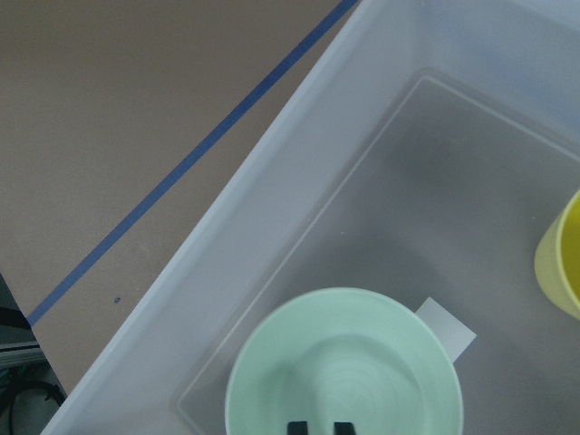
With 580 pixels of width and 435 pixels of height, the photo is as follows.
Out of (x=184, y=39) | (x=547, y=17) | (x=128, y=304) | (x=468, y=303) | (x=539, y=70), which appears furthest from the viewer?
(x=184, y=39)

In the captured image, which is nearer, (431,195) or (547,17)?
(547,17)

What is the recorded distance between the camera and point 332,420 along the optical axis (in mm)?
240

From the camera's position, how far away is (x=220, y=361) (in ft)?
0.96

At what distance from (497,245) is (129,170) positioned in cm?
27.9

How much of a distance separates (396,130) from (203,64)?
16.6 centimetres

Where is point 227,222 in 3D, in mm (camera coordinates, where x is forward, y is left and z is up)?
(222, 33, -1)

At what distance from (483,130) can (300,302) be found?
0.536 ft

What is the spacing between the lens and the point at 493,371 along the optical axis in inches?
9.64

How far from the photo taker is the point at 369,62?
24.0 cm

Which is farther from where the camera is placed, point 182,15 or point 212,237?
point 182,15

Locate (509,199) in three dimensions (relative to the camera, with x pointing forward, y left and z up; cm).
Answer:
(25.9, -13.5, 1.2)

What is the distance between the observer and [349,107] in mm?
254

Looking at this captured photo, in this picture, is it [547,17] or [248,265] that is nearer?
[547,17]

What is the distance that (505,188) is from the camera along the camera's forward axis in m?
0.26

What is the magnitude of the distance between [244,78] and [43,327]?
0.846ft

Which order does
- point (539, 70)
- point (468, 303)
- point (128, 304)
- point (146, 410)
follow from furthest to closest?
1. point (128, 304)
2. point (146, 410)
3. point (468, 303)
4. point (539, 70)

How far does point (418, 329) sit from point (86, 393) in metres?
0.17

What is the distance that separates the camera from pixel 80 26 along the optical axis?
38.9cm

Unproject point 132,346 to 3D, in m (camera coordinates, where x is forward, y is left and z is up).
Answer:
(0.221, 0.083, -0.066)

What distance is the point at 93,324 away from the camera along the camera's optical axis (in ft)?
1.08

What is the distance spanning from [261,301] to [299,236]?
0.170 feet

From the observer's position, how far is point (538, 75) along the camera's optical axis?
9.11 inches
